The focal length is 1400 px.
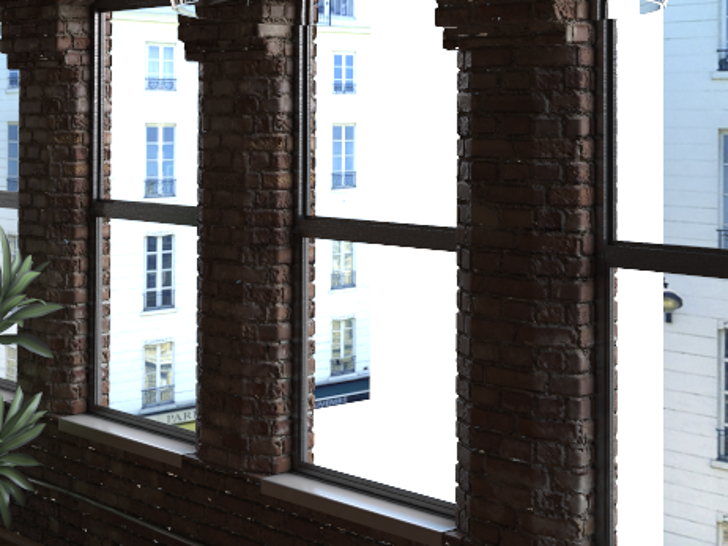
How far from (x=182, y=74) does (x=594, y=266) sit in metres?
2.36

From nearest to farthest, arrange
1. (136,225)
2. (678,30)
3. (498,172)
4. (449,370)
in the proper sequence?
1. (678,30)
2. (498,172)
3. (449,370)
4. (136,225)

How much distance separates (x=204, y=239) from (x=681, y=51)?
89.9 inches

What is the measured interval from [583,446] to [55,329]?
3.02m

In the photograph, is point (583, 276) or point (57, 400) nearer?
point (583, 276)

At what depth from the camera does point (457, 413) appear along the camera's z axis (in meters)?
5.12

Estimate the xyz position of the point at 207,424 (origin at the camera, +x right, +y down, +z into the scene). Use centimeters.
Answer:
(-67, 64, 600)

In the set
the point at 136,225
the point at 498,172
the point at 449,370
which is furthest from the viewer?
the point at 136,225

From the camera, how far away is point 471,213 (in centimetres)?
492

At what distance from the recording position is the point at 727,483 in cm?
453

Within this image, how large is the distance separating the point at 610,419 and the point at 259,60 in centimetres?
202

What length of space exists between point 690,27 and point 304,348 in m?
2.13

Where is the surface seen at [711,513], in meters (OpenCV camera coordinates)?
(1.06, 0.73, 4.58)

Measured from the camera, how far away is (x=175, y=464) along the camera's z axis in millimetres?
6167

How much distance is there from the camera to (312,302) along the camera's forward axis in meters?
5.75

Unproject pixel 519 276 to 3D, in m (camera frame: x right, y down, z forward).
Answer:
(0.52, 0.00, 4.80)

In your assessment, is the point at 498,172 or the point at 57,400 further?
the point at 57,400

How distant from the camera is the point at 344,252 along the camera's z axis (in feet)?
18.4

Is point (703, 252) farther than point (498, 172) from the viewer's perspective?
No

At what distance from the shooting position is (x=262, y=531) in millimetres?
5804

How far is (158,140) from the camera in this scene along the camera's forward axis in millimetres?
6440

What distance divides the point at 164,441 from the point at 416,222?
1768 millimetres

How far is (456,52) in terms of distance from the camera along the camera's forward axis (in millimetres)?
5159
